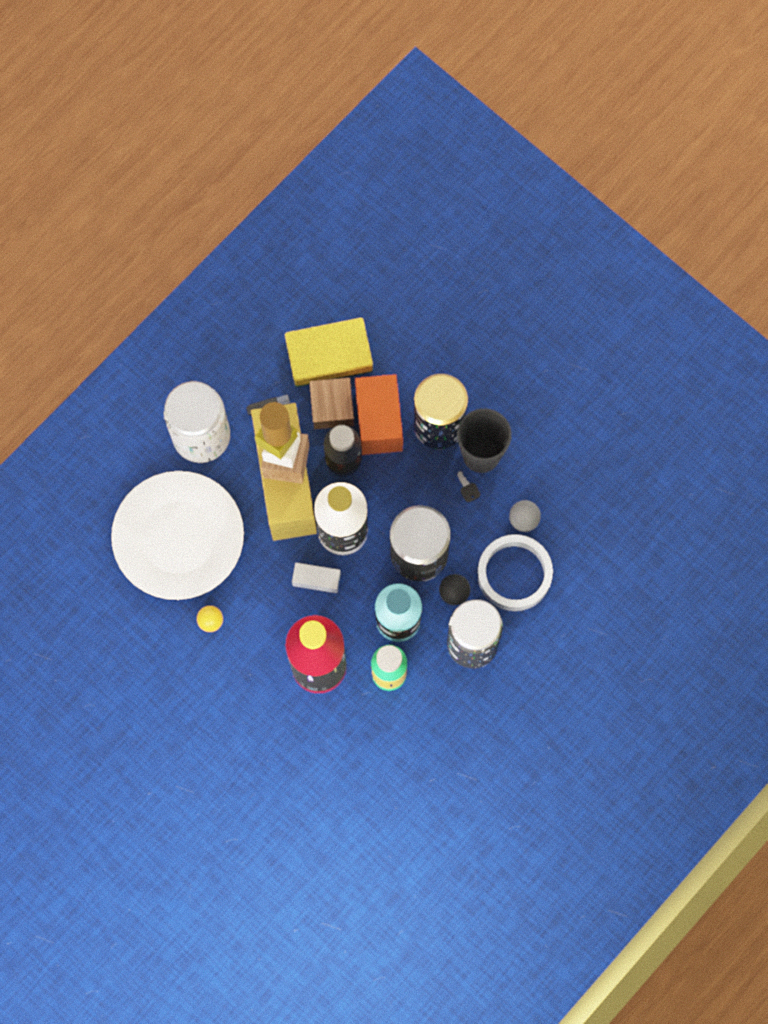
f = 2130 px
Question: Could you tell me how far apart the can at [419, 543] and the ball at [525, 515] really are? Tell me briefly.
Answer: Approximately 0.16 m.

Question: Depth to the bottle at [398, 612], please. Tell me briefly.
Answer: Looks like 2.58 m.

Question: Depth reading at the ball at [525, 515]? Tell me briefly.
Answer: 2.69 m from the camera.

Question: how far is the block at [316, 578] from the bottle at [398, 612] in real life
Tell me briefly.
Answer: Somewhere around 0.15 m.

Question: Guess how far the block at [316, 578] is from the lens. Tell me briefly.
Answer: 2.69 m, roughly.

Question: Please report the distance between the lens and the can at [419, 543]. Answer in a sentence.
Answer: I'd say 2.61 m.

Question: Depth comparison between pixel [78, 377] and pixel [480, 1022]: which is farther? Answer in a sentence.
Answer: I'd go with pixel [78, 377].

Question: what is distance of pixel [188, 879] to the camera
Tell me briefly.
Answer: About 2.62 m.

